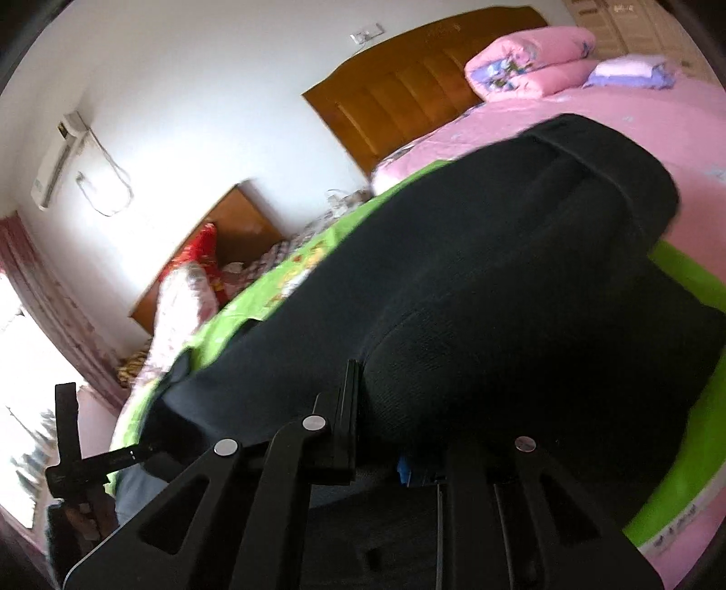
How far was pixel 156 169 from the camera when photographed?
1.28 metres

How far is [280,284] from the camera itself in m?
0.46

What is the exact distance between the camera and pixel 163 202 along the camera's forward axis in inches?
55.14

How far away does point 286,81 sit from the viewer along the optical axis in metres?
1.17

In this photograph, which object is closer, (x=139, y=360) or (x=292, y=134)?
(x=292, y=134)

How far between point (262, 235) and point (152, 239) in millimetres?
856

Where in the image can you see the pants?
[499, 282]

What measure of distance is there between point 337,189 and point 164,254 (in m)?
1.28

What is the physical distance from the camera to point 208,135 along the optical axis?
1256 mm

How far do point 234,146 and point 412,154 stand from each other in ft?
3.41

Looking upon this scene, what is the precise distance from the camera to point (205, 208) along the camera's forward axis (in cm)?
148.6

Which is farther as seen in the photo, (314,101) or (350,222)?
(314,101)

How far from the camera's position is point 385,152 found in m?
1.31

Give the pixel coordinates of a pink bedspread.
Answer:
(658, 118)

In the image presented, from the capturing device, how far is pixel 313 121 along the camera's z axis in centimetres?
132.9

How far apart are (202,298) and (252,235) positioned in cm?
55.8

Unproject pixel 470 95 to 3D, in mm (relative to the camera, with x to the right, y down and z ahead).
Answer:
(576, -1118, 1150)

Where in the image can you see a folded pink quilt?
(531,59)

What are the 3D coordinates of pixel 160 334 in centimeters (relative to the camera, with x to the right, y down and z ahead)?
(-124.9, 20.5, 137.5)
